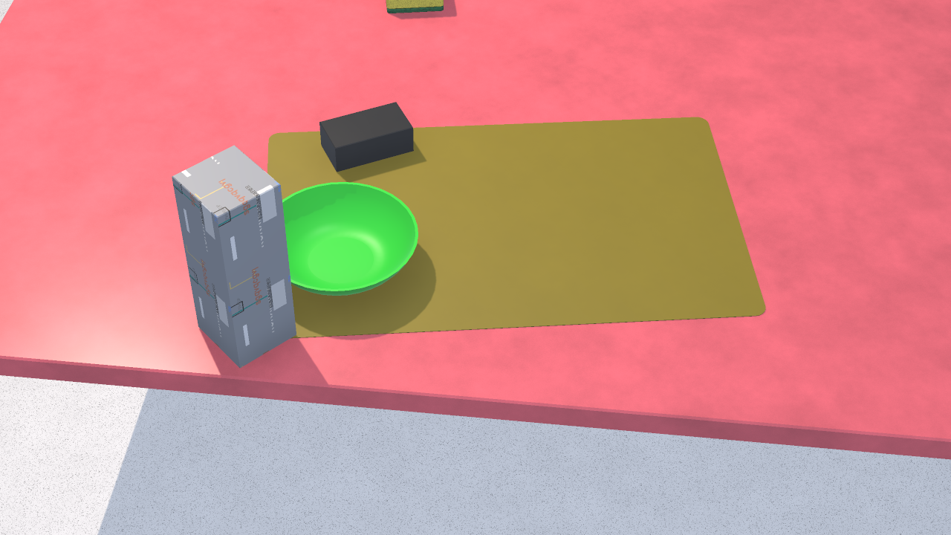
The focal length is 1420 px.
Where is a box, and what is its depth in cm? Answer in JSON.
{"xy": [366, 136], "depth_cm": 154.7}
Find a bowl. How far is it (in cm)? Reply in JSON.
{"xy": [346, 237], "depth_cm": 147.8}
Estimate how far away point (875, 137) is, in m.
1.617
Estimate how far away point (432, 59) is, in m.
1.708
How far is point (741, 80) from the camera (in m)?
1.688
